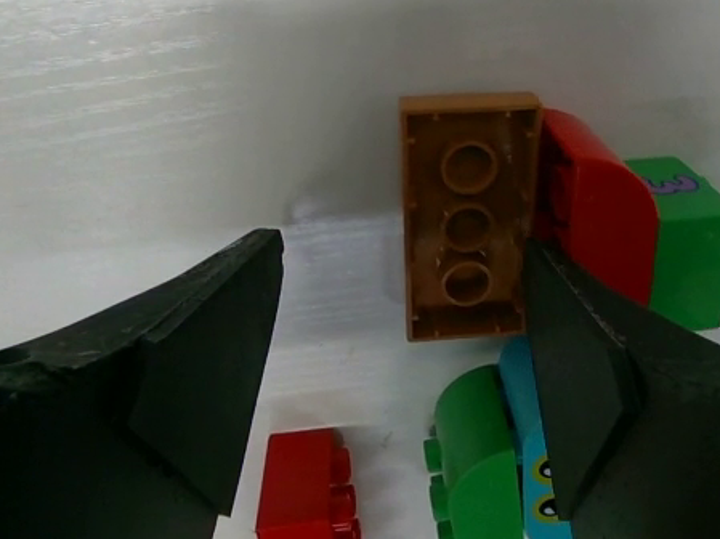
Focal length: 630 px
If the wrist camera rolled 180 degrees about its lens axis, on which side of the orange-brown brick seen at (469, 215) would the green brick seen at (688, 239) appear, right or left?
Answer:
Left.
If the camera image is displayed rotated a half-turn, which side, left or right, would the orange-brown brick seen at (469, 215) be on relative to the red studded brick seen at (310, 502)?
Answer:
Left.
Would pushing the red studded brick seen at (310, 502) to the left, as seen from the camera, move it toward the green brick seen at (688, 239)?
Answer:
No.
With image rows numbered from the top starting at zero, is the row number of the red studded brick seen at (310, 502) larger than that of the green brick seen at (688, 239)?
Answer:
Yes.
